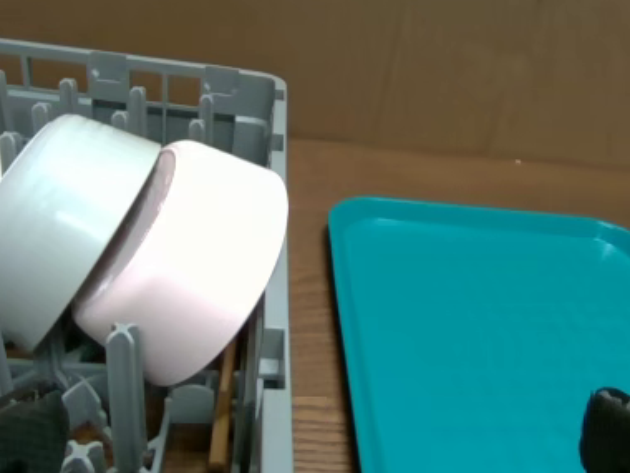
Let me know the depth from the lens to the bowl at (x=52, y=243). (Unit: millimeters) Looks like 213 mm.
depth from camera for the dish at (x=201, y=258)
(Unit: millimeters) It's about 219 mm away.
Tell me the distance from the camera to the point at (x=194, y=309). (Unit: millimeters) Approximately 216 mm.
